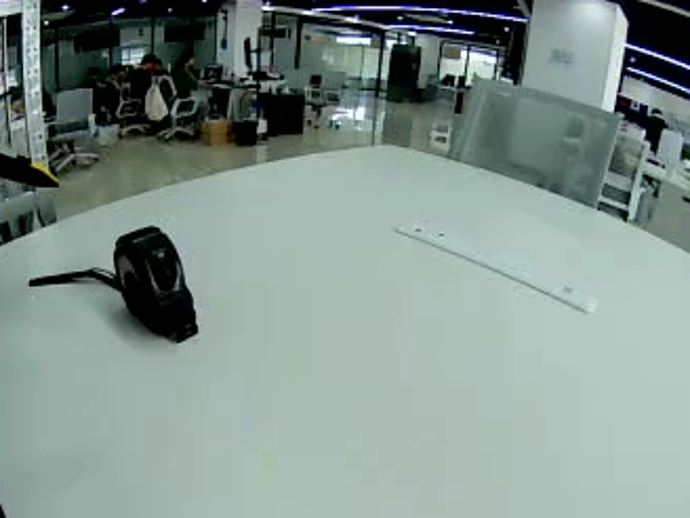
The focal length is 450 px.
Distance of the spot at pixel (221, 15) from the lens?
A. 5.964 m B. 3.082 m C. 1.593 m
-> A
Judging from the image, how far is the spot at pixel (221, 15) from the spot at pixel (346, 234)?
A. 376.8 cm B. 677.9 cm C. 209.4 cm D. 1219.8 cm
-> B
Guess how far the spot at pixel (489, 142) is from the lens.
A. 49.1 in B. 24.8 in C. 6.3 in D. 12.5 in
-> A
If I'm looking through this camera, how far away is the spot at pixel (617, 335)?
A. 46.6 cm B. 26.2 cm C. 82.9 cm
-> A
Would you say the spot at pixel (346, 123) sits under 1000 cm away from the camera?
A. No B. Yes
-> B
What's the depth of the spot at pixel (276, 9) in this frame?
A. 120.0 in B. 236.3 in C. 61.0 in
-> B
